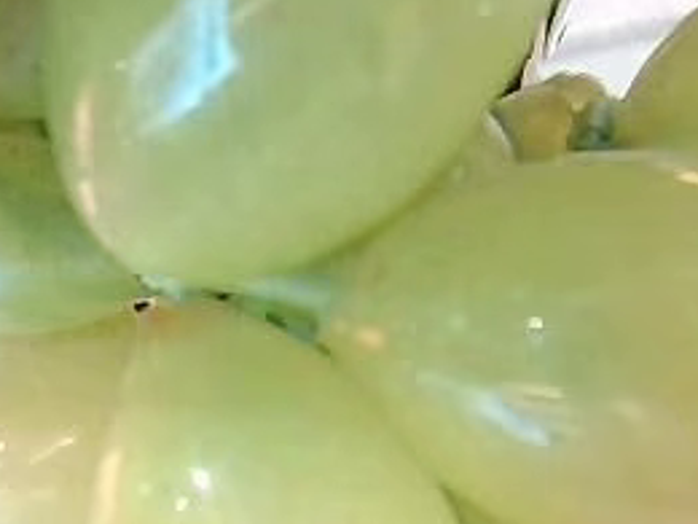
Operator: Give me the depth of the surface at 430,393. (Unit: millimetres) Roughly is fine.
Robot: It's about 62mm away.
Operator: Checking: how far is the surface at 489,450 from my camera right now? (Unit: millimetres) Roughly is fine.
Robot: Roughly 60mm.
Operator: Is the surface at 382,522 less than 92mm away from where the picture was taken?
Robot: Yep.
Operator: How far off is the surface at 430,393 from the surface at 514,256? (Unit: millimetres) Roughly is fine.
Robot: Roughly 11mm in a straight line.
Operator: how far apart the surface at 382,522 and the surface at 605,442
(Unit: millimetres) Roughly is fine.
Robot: approx 16mm
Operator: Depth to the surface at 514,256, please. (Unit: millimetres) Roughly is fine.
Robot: Its depth is about 61mm.
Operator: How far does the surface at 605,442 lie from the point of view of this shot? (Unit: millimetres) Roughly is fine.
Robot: Around 57mm.
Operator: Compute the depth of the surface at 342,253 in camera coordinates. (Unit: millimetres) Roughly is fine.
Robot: I'd say 69mm.
